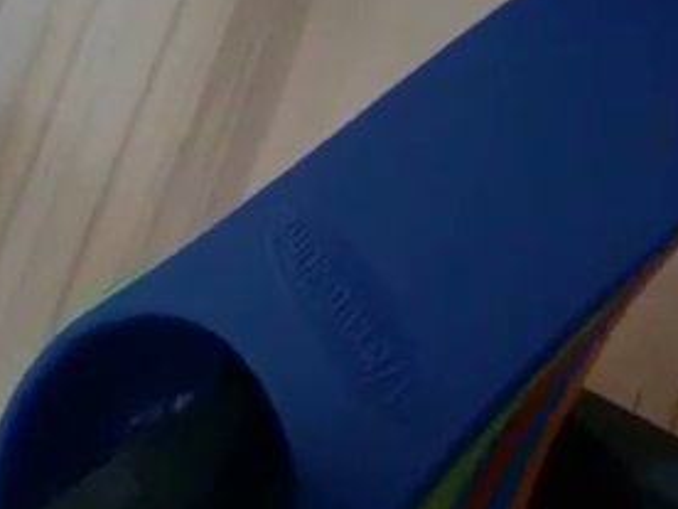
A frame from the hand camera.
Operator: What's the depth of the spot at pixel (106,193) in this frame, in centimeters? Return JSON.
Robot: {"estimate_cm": 22.6}
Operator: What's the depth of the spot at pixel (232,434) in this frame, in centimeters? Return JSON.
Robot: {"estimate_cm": 8.2}
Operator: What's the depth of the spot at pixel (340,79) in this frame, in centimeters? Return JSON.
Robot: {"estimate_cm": 19.4}
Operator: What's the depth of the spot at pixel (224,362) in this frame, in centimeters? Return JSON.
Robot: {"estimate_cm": 9.4}
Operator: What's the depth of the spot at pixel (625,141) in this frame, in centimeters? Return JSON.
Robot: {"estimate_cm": 7.7}
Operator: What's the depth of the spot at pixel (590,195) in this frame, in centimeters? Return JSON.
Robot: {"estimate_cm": 7.6}
